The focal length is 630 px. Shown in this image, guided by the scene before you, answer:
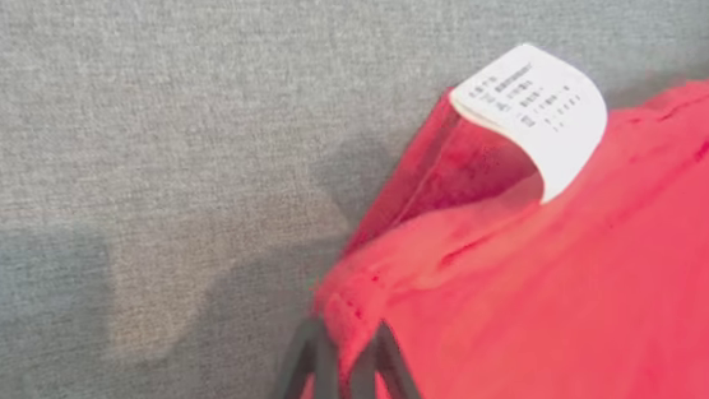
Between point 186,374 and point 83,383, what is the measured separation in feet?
0.086

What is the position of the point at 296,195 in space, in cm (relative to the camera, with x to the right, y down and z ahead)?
(-1.7, -0.1, 18.9)

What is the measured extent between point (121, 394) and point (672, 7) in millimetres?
262

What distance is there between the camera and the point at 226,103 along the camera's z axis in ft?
0.598

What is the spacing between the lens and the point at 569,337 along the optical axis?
19.9 centimetres

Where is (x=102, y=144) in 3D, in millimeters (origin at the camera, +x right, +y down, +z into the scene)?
(-66, -14, 167)

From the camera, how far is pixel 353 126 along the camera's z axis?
0.653ft

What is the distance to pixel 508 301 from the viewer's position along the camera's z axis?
0.607ft

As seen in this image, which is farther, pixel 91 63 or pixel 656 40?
pixel 656 40

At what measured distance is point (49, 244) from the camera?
160mm

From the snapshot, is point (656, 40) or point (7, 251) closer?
point (7, 251)

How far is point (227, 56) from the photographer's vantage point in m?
0.184

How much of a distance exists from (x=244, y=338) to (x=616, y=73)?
179mm

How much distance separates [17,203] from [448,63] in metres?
0.138

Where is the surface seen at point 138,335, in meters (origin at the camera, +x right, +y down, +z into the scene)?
(-0.058, 0.037, 0.167)

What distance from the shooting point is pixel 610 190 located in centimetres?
19.5

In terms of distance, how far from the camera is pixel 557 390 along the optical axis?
199 mm

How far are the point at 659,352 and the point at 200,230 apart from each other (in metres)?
0.162

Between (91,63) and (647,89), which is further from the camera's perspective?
(647,89)

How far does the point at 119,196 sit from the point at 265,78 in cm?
5.4

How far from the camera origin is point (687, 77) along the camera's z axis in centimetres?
27.4
